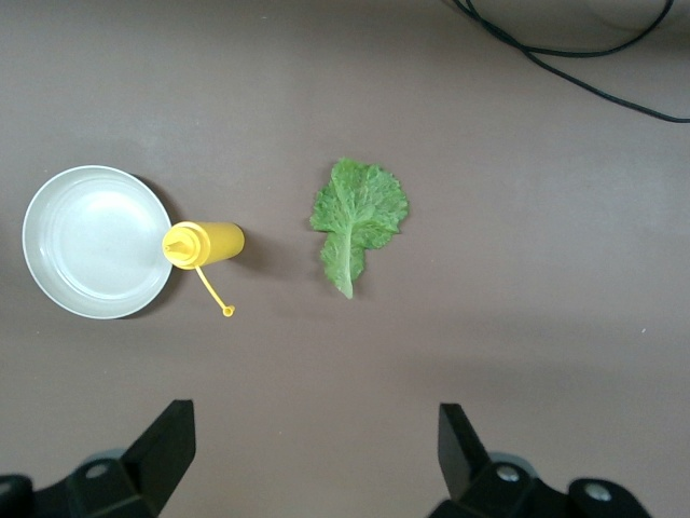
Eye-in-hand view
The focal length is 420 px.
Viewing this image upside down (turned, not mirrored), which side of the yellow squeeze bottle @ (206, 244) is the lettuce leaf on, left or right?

Left.

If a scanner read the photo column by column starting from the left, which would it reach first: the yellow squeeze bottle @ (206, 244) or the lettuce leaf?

The yellow squeeze bottle.

